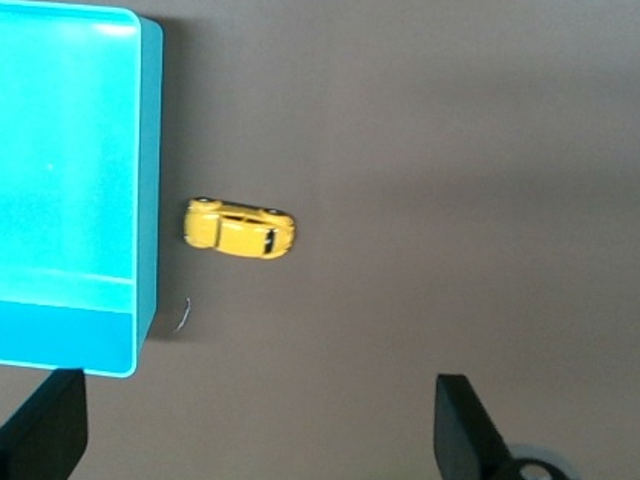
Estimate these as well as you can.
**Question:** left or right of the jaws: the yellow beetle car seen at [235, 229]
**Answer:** Left

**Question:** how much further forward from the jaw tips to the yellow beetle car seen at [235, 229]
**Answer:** 0.398 m

